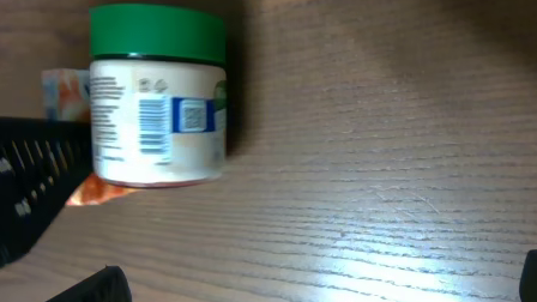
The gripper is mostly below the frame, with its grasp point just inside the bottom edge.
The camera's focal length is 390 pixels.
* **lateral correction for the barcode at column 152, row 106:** Left.
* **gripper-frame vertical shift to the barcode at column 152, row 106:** Up 1.6 centimetres.
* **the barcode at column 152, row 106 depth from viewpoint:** 17.7 centimetres.
